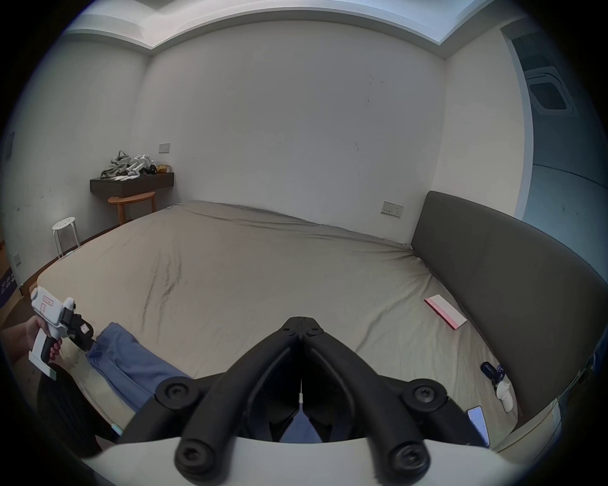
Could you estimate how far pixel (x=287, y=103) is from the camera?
about 1077 mm

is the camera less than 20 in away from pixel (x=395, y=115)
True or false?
false

